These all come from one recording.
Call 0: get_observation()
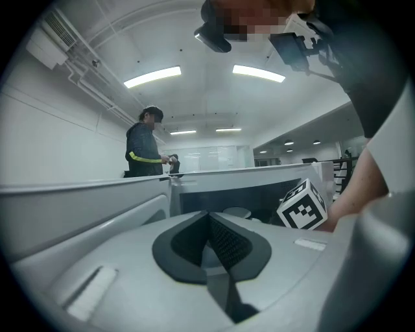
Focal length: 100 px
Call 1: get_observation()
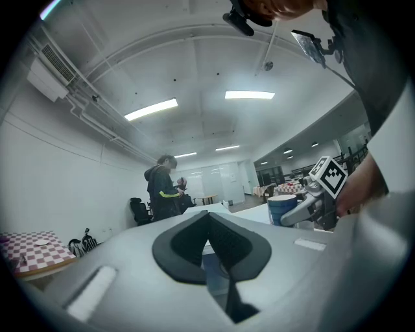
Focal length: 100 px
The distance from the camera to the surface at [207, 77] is 6.8 feet.
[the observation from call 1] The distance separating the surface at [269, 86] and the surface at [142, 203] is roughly 18.0 feet.
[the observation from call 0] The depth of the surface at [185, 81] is 8.2 feet.
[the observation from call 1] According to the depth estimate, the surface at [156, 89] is 6.8 feet from the camera.
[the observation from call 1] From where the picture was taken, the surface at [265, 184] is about 12.9 feet away.
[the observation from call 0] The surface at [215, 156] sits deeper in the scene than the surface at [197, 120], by 2.5 feet.
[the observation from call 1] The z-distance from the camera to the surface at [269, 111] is 11.5 feet.
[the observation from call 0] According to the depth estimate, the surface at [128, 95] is 7.7 feet from the camera.
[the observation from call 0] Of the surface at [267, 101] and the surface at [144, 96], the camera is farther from the surface at [267, 101].
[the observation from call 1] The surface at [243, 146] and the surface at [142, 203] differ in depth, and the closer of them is the surface at [142, 203].
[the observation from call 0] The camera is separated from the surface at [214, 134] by 19.5 feet.
